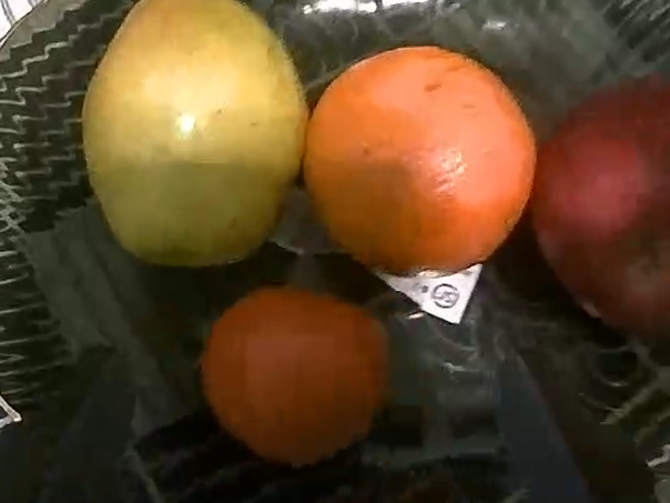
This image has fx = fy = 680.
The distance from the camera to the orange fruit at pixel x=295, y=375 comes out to 0.152 m.
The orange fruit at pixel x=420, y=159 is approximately 0.060 m in width.
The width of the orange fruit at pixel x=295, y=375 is 0.045 m.
